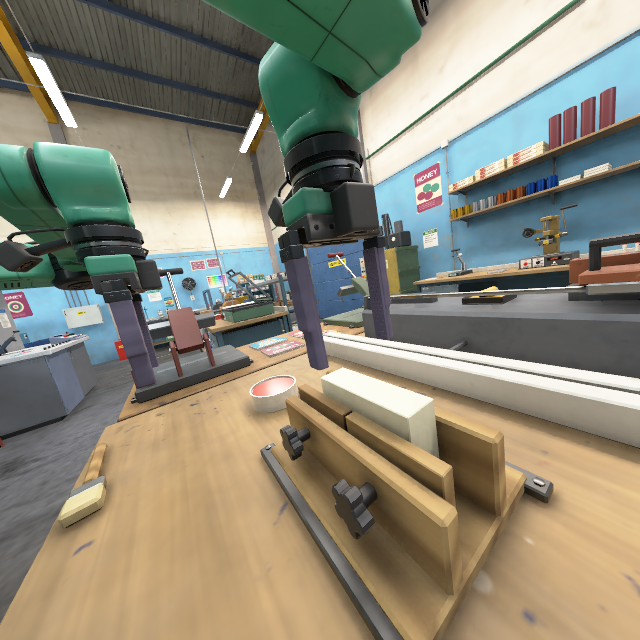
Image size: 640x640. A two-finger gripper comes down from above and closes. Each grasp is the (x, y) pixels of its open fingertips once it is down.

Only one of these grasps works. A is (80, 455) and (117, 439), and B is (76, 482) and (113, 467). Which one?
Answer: B

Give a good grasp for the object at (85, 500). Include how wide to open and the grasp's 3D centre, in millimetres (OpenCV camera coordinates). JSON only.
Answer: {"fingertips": [[79, 483], [110, 469]], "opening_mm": 39, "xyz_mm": [-380, 265, 388]}

